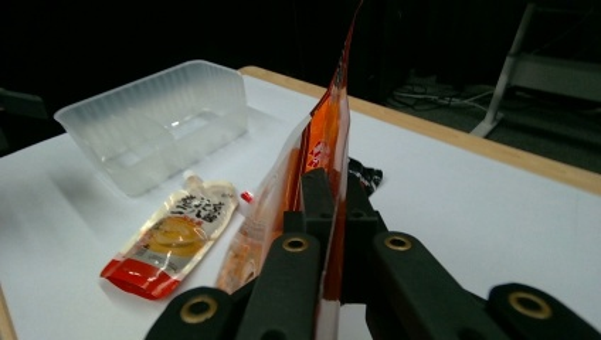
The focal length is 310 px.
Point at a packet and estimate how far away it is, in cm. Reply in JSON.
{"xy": [146, 269], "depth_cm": 28.8}
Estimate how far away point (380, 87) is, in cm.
176.2
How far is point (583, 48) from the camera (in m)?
1.46
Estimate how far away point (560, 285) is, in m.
0.27
